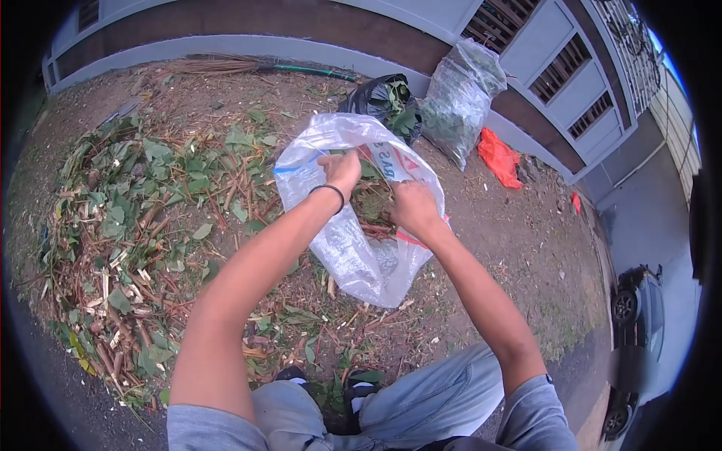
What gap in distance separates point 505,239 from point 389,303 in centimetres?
115.1

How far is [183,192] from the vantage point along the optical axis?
0.630 m

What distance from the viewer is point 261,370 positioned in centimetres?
50.7

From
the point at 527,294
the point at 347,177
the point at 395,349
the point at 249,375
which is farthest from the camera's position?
the point at 527,294

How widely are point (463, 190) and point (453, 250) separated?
3.397ft

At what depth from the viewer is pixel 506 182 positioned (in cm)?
152.6

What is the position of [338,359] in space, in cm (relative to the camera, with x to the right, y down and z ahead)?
(-4.9, 39.9, 61.2)

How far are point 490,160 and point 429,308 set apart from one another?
130.3 cm

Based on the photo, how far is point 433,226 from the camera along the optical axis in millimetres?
348

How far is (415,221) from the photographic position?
14.27 inches

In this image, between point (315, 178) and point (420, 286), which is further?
point (420, 286)

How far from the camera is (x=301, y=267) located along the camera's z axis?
0.708m

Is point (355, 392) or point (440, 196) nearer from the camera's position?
point (440, 196)

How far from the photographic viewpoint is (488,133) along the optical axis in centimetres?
153.5

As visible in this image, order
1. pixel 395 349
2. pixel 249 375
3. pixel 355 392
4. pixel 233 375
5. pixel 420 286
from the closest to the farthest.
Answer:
1. pixel 233 375
2. pixel 249 375
3. pixel 355 392
4. pixel 395 349
5. pixel 420 286

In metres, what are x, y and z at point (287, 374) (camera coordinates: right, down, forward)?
(-0.184, 0.403, 0.522)

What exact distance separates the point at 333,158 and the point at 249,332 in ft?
1.698

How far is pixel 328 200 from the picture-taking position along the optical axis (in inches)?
13.11

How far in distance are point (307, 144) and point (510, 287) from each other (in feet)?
4.038

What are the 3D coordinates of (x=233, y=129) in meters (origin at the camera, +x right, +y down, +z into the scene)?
(-0.518, -0.417, 0.825)

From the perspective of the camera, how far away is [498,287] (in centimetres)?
28.2

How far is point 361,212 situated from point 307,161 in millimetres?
180
